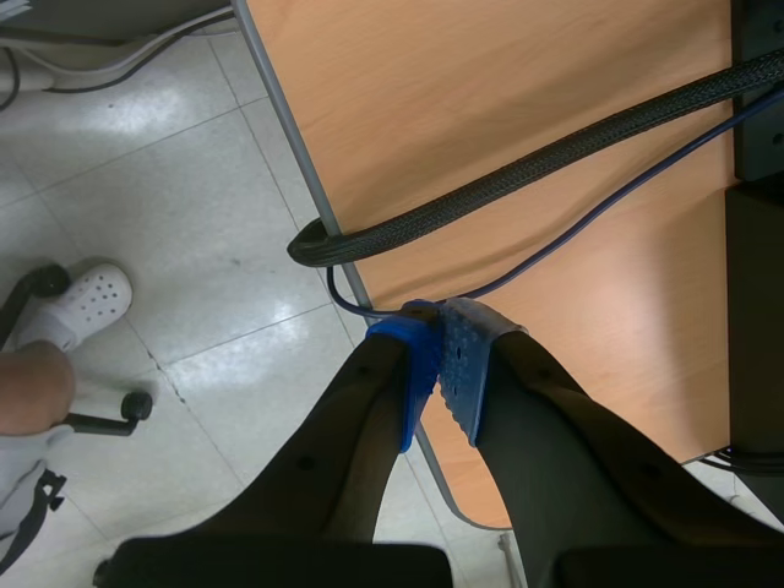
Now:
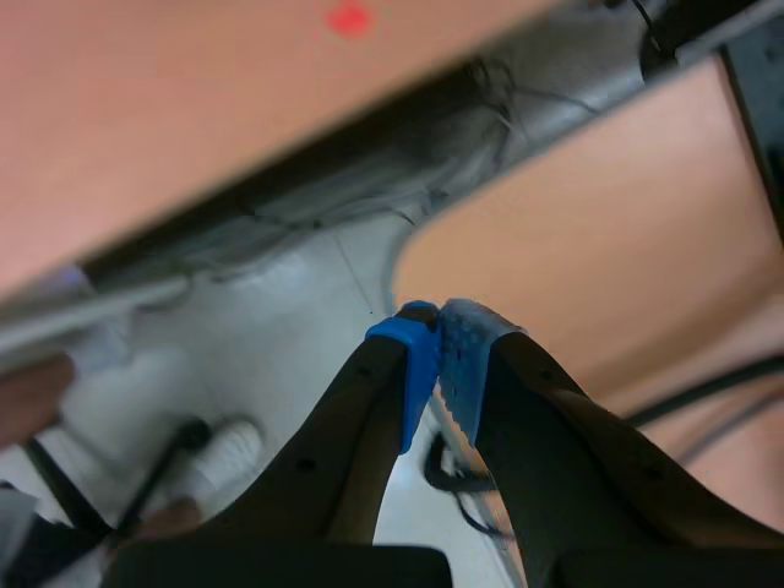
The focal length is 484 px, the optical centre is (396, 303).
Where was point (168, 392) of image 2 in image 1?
[9, 231]
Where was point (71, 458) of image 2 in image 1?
out of view
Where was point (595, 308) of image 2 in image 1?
[505, 30]
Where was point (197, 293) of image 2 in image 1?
[33, 105]
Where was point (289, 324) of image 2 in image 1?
[159, 153]
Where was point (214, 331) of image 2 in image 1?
[64, 157]
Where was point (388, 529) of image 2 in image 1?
[278, 380]
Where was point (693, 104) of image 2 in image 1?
out of view
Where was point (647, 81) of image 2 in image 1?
out of view
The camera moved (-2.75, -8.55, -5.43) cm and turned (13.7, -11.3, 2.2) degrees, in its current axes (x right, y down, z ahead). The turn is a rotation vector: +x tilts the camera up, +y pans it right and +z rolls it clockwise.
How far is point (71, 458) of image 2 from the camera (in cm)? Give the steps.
Match in image 1: out of view, so can't triangulate
Depth by eye ~ 119.3 cm
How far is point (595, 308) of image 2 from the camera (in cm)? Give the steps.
Match in image 1: (505, 30)
Lens distortion: small
Without the rotation = (505, 30) rotated by (-13.7, 11.3, -2.2) degrees = (587, 150)
Disparity in y = 150 - 308 = -158 px
Pixels from centre = 150 - 303 = -153 px
Depth = (focal length * move down - pixels from centre * move ahead) / disparity = (484 * (-8.55) - (-153) * (-5.43)) / (-158) = (-4138.2 - 830.79) / (-158) = -4968.99 / (-158) = 31.4 cm
